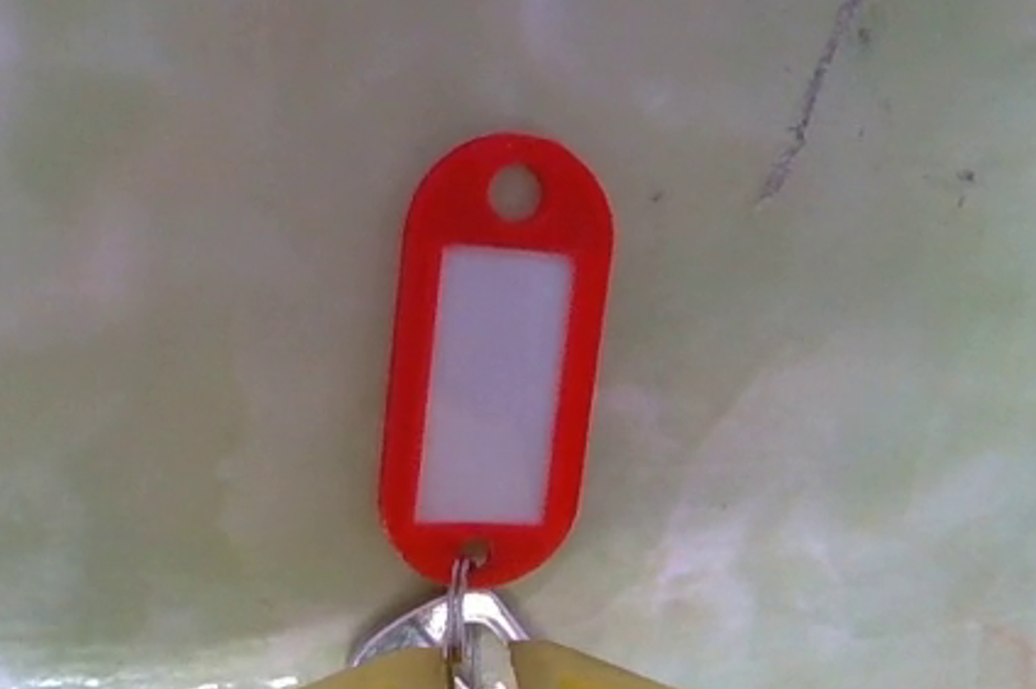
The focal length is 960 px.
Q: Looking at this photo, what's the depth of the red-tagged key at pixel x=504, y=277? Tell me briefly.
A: In this image, the depth of the red-tagged key at pixel x=504, y=277 is roughly 3.9in.
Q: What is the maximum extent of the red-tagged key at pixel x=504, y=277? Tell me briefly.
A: From one end to the other, the red-tagged key at pixel x=504, y=277 is roughly 1.8in.
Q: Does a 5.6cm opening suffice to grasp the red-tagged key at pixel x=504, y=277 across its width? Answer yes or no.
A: yes
